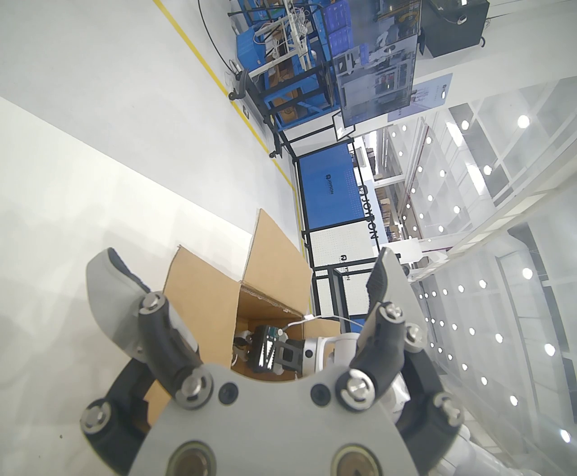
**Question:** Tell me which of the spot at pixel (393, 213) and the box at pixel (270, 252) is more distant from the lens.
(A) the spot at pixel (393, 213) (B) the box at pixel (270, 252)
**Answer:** A

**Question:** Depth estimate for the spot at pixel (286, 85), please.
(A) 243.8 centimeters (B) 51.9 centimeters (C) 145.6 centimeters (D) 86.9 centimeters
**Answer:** A

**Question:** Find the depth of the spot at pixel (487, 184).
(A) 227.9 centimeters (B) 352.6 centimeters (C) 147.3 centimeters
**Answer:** B

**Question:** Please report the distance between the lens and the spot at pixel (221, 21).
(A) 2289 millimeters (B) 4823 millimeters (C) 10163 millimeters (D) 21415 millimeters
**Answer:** A

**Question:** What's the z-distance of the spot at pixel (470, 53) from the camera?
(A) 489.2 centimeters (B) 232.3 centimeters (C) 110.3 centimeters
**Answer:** B

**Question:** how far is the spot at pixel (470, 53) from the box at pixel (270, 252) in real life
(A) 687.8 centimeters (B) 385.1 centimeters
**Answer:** B

